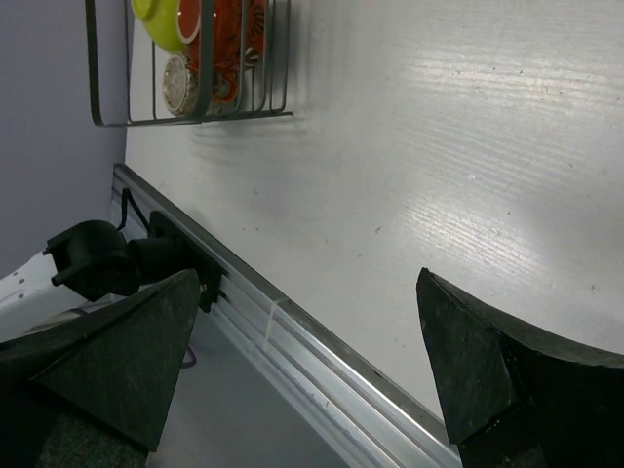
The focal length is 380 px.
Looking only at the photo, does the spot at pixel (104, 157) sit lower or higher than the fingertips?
Higher
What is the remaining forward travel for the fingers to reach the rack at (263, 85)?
Approximately 9.7 in
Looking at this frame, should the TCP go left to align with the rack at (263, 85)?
Yes
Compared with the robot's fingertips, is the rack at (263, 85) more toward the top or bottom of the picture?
Top
